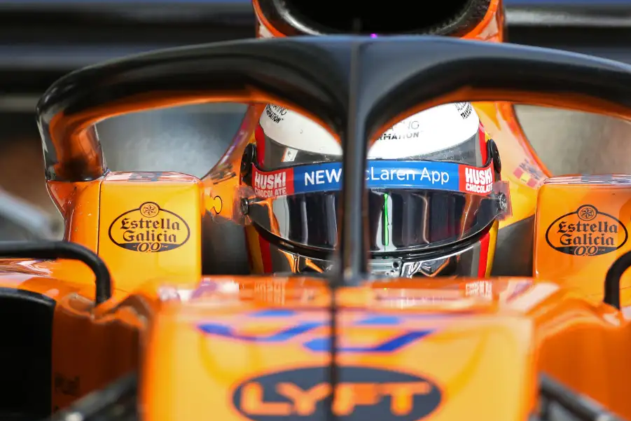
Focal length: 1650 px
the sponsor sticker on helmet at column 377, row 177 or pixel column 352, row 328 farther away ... sponsor sticker on helmet at column 377, row 177
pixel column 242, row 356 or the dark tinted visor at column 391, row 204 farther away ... dark tinted visor at column 391, row 204
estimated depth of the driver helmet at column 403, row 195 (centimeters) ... 165.2
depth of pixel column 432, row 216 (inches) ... 65.4
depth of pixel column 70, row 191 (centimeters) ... 178.9
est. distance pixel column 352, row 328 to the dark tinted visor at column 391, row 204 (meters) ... 0.446
